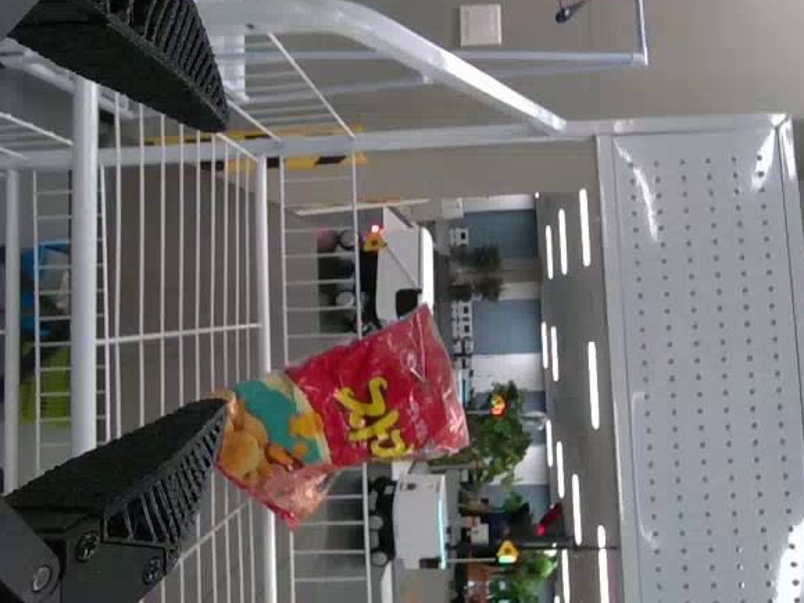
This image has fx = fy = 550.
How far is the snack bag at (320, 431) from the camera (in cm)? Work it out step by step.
Real size ≈ 19.5 cm
Endpoints: (224, 472), (452, 376)
Size in the image = √((452 - 224)² + (472 - 376)²) = 247 px
Distance = focal length × real size / size in the image = 550 × 19.5 / 247 = 43.4 cm
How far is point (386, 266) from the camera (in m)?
4.092
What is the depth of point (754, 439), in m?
0.512
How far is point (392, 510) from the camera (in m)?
4.594
